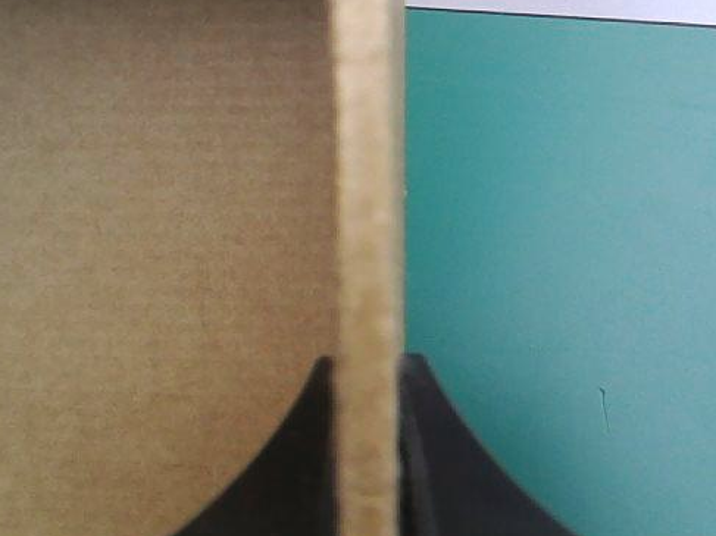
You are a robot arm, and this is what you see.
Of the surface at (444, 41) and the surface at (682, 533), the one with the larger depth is the surface at (444, 41).
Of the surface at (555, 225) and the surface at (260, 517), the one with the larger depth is the surface at (555, 225).
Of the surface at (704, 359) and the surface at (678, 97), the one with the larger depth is the surface at (678, 97).
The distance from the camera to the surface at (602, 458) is 34.1 centimetres.
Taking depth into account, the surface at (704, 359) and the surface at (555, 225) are 9.9 centimetres apart.
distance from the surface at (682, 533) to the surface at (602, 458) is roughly 4.3 centimetres
